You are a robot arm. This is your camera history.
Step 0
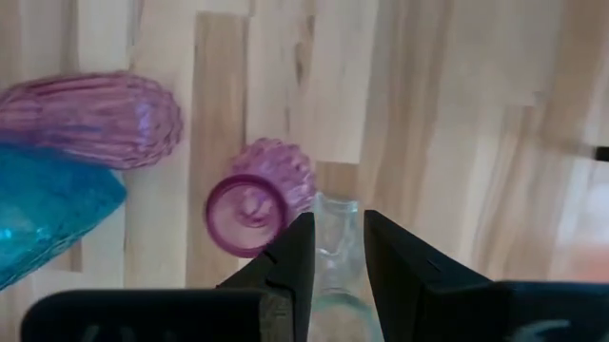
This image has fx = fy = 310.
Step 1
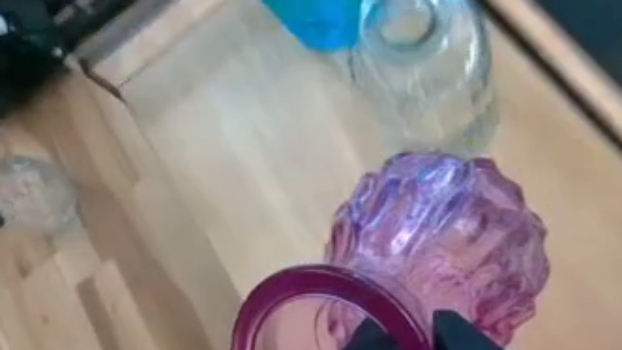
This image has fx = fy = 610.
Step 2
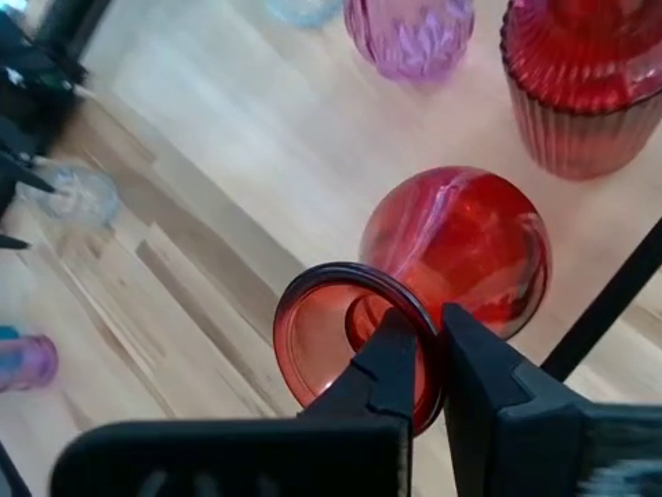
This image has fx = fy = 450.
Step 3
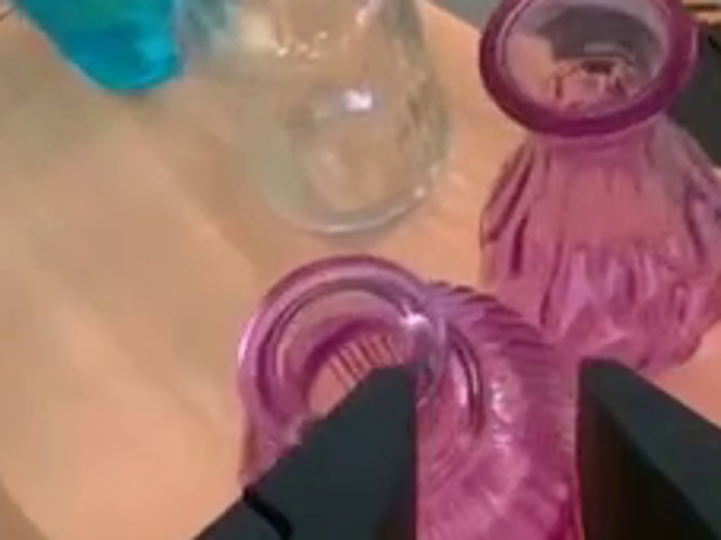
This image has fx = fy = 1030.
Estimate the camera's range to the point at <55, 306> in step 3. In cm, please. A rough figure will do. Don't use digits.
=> thirty-two centimetres
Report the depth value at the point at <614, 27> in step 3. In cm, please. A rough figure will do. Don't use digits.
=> eighteen centimetres
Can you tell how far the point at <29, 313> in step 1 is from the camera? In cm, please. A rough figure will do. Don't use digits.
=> fifty-five centimetres
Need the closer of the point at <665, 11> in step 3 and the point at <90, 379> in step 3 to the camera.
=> the point at <665, 11> in step 3
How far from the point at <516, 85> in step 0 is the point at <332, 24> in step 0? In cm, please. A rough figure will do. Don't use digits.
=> fourteen centimetres
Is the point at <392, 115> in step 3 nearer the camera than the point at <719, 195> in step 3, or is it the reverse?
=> the point at <719, 195> in step 3
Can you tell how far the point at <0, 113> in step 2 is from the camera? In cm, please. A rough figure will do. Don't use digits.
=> fifty-eight centimetres
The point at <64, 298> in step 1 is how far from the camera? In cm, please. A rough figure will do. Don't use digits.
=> fifty-four centimetres
